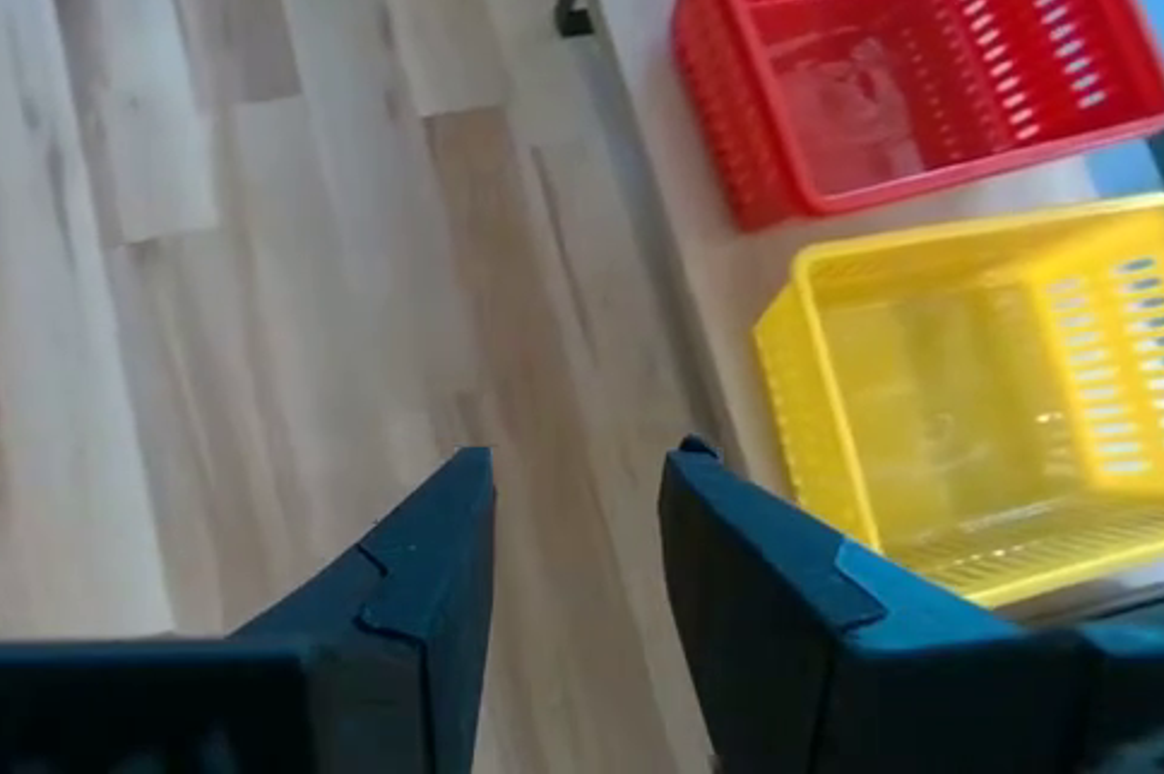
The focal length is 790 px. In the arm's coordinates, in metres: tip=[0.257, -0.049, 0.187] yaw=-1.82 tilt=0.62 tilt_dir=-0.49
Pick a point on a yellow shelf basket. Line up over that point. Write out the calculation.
Yellow shelf basket: at (1013, 390)
Where the gripper would land: (447, 517)
Offset right in the image ≈ 0.232 m
Offset up in the image ≈ 0.052 m
Image right, in the arm's axes = (cos(yaw), sin(yaw)) = (cos(-1.82), sin(-1.82)) = (-0.247, -0.969)
Image up, in the arm's axes = (-sin(yaw), cos(yaw)) = (0.969, -0.247)
Move = offset right × image right + offset up × image up = 0.232 × (-0.247, -0.969) + 0.052 × (0.969, -0.247) = (-0.007, -0.238) m
Goal = tip + move = (0.257, -0.049) + (-0.007, -0.238) = (0.250, -0.287) m
Distance to move = √((-0.007)² + (-0.238)²) = 0.238 m
Lined up already (within 0.02 m)? 0.238 ≥ 0.02, so no
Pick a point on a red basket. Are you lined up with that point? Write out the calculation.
Red basket: at (903, 54)
Where the gripper would land: (447, 517)
Offset right in the image ≈ 0.198 m
Offset up in the image ≈ 0.204 m
Image right, in the arm's axes = (cos(yaw), sin(yaw)) = (cos(-1.82), sin(-1.82)) = (-0.247, -0.969)
Image up, in the arm's axes = (-sin(yaw), cos(yaw)) = (0.969, -0.247)
Move = offset right × image right + offset up × image up = 0.198 × (-0.247, -0.969) + 0.204 × (0.969, -0.247) = (0.149, -0.242) m
Goal = tip + move = (0.257, -0.049) + (0.149, -0.242) = (0.406, -0.291) m
Distance to move = √(0.149² + (-0.242)²) = 0.284 m
Lined up (within 0.02 m)? 0.284 ≥ 0.02, so no
